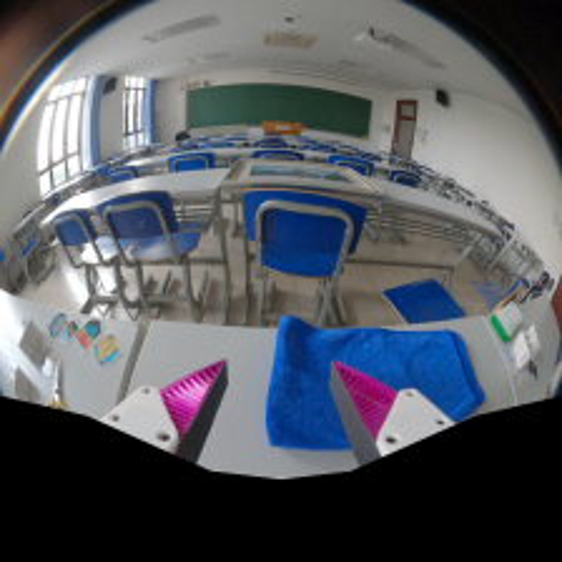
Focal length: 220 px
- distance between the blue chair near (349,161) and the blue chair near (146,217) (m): 1.492
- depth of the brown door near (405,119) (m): 4.109
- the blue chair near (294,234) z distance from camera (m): 0.704
